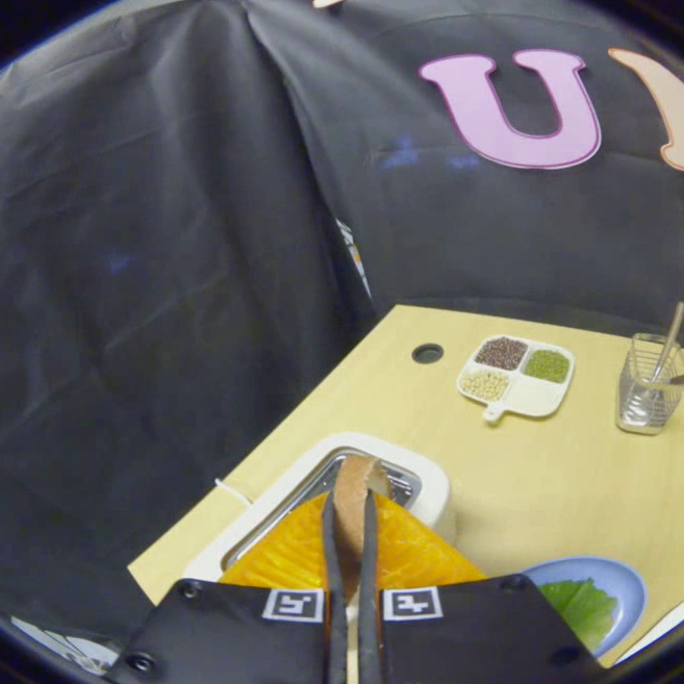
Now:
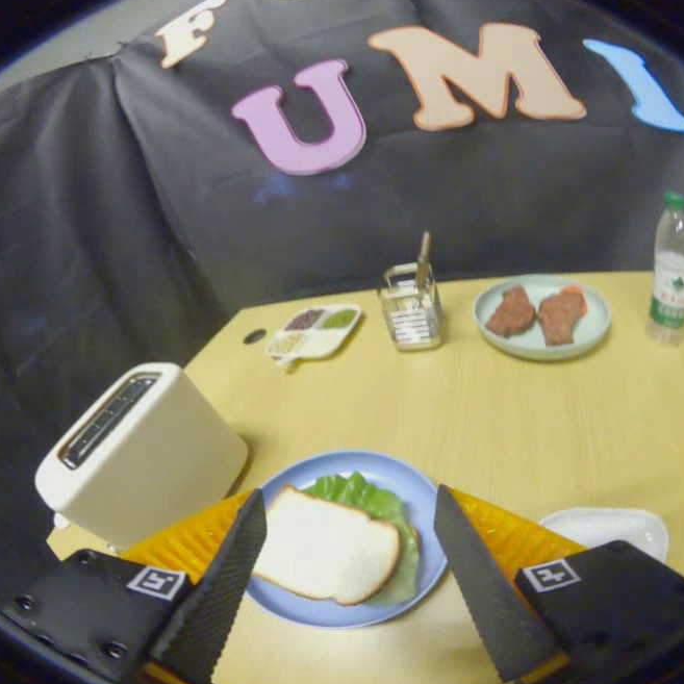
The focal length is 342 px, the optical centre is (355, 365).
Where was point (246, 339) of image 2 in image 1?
[415, 354]
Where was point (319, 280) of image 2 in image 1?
[495, 292]
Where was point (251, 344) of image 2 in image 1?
[424, 363]
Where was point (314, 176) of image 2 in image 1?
[523, 172]
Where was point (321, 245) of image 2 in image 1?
[517, 253]
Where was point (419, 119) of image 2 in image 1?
[665, 152]
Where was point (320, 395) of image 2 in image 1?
[536, 468]
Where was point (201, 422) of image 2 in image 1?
[441, 529]
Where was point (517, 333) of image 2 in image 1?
out of view
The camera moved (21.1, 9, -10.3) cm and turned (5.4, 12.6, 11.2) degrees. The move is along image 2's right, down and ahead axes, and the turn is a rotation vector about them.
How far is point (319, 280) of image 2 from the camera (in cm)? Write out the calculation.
In image 1: (495, 292)
Lens distortion: too large to triangulate
Depth by eye ≈ 82.6 cm
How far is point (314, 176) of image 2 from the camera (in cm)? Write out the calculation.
In image 1: (523, 172)
Lens distortion: too large to triangulate
Depth by eye ≈ 63.8 cm
